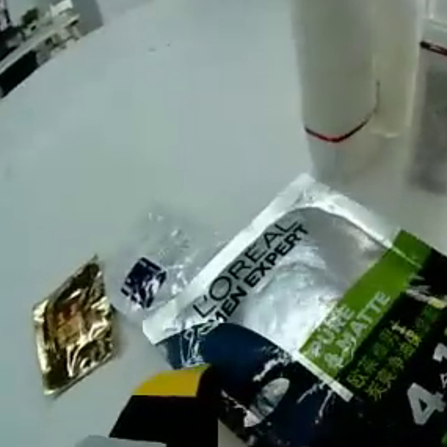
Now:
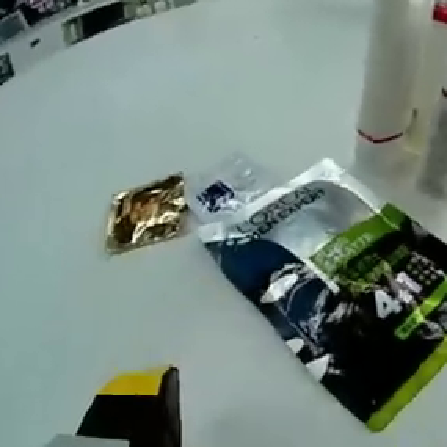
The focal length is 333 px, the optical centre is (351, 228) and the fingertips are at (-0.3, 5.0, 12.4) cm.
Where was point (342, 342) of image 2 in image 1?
out of view
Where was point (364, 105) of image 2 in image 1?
[307, 93]
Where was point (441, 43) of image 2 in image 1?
out of view
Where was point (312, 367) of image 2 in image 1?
out of view
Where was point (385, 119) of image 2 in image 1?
[340, 106]
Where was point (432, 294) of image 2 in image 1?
out of view
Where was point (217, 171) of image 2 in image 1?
[138, 241]
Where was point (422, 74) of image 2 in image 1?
[378, 30]
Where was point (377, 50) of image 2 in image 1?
[310, 9]
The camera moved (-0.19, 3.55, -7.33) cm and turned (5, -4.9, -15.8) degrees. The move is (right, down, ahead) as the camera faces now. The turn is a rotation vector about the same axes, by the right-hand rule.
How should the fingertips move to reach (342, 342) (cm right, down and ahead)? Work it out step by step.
In image 1: out of view, so can't triangulate
Estimated depth ≈ 16.5 cm
Right of the camera ≈ -0.4 cm
Down from the camera ≈ 5.9 cm
From the fingertips = (right, down, depth) - fingertips = (-0.4, 5.9, 16.5) - (-0.3, 5.0, 12.4) = (-0.1, 0.9, 4.1) cm
Between the fingers? no
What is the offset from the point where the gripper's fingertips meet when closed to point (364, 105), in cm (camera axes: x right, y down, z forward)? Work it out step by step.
In image 1: (307, 93)
Lens distortion: large, but it has little effect on this depth
Corrected for the turn = (307, 93) rotated by (-5, 4.9, 15.8) degrees = (369, 123)
Parallax in y = 123 - 105 = 18 px
Pixels from centre = 123 - 228 = -105 px
Depth = (focal length × move down - pixels from centre × move ahead) / parallax = (333 × 3.55 - (-105) × (-7.33)) / 18 = (1182.15 - 769.65) / 18 = 412.5 / 18 = 22.9 cm
Right of the camera ≈ 1.0 cm
Down from the camera ≈ -8.9 cm
From the fingertips = (right, down, depth) - fingertips = (1.0, -8.9, 22.9) - (-0.3, 5.0, 12.4) = (1.3, -13.9, 10.5) cm
Between the fingers? no
